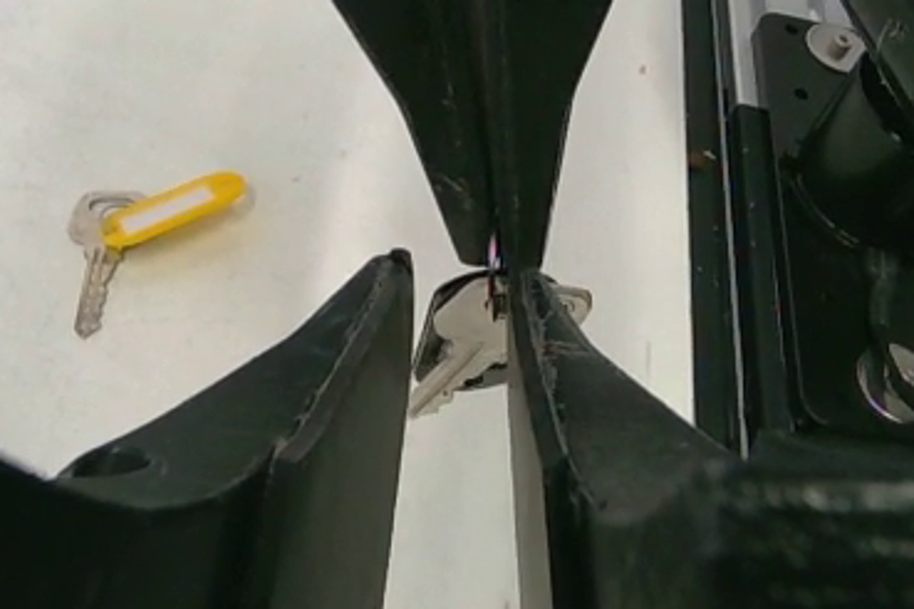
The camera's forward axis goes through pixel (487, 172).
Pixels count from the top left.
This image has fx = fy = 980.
Operator: Give me the signed offset of the long yellow tag from the camera along each of the axes x right, y down, z forward, in millimetres.
Robot: -104, 13, 314
Operator: Give the 3D coordinates of the small metal key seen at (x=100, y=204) relative to the camera origin, in millimetres, with the axis convention x right, y down, z forward.
Robot: -130, 11, 326
